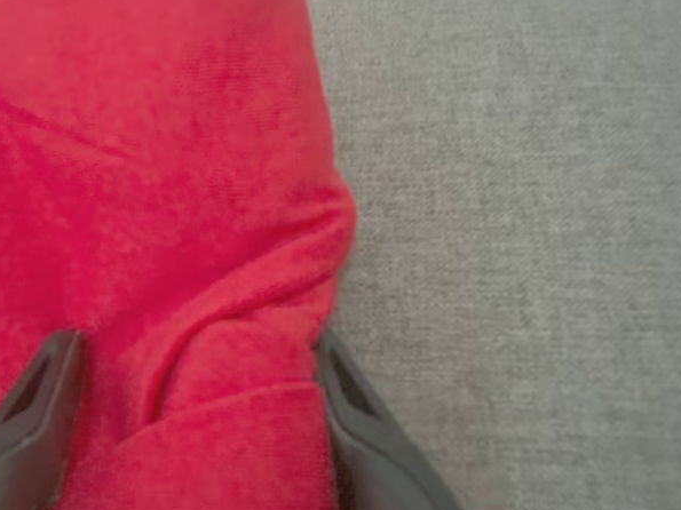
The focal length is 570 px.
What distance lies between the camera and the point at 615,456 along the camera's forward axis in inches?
3.77

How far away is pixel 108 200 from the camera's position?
100 mm

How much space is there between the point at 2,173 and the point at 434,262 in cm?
8.6

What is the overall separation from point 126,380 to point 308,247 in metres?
0.041

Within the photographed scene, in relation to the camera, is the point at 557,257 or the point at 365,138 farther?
the point at 365,138

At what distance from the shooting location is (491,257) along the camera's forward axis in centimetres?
11.8

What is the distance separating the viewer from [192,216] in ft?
0.332

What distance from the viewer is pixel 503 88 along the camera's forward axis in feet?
0.477

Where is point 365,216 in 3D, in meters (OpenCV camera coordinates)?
(0.005, -0.008, 0.126)

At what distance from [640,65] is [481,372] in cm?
8.5

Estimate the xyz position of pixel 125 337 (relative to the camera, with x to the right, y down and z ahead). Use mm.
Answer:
(-40, 15, 99)

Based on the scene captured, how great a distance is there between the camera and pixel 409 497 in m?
0.073

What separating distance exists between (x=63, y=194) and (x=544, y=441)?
9.5cm

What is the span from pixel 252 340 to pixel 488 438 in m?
0.042

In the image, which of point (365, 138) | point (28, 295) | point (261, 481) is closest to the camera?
point (261, 481)

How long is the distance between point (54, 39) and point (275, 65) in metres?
0.042

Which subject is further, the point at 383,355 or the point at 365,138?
the point at 365,138

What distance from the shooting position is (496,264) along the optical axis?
0.384 feet

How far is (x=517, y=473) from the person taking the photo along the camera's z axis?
94 millimetres

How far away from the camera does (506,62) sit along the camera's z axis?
151mm

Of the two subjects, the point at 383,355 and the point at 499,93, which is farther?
the point at 499,93

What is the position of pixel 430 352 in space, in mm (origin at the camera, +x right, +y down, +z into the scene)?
(16, 18, 107)

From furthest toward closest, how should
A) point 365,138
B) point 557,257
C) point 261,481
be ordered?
point 365,138 > point 557,257 > point 261,481
